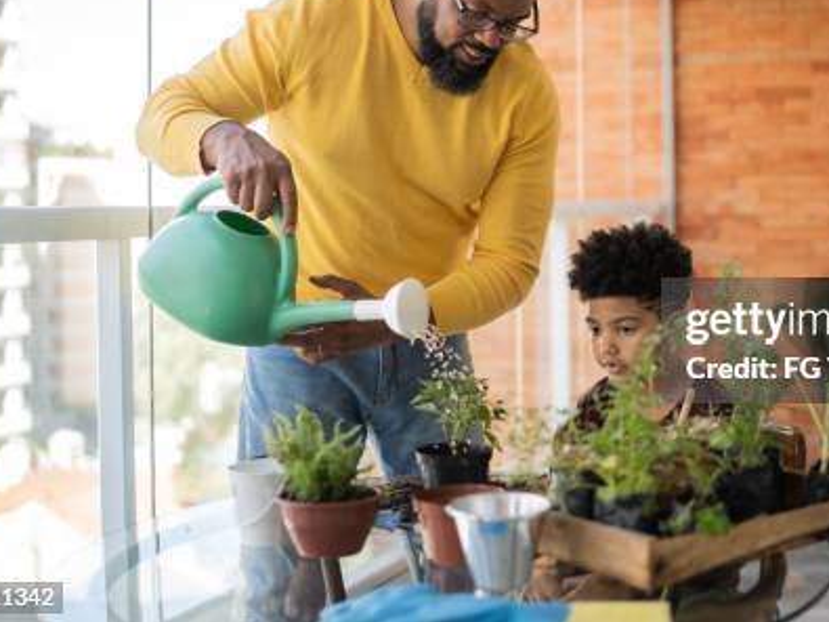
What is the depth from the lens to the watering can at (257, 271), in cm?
136.6
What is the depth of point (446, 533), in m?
1.20
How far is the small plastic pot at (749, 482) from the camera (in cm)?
121.9
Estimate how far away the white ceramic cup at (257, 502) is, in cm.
134.2
